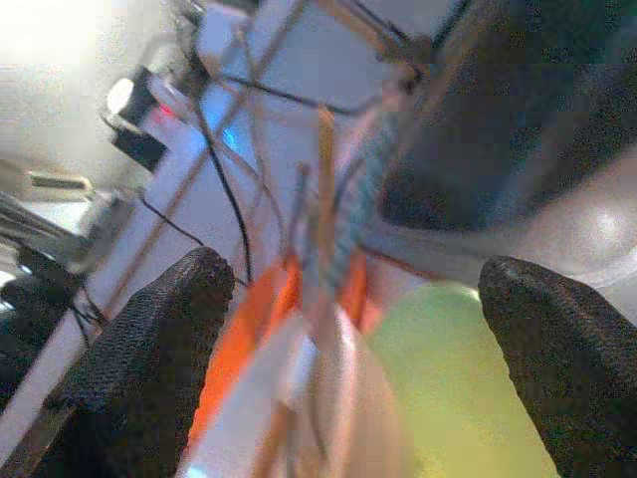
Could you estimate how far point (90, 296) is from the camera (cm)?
~51.3 cm
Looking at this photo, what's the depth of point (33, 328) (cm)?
~57.1 cm
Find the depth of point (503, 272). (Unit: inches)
~3.6 in
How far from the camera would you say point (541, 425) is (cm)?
~7.8 cm
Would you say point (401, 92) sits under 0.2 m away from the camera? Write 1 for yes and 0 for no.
0
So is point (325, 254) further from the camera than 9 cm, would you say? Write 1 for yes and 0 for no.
1
